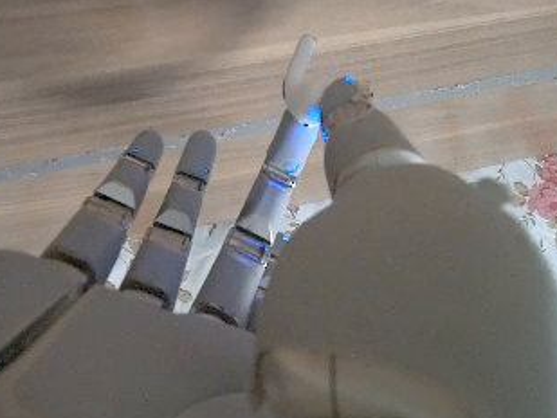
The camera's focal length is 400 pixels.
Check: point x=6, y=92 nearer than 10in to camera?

yes

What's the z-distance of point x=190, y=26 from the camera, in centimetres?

around 16.3cm

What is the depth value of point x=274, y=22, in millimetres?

around 176mm

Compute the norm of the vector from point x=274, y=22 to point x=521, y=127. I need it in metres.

around 0.366m

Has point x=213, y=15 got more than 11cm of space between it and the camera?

yes

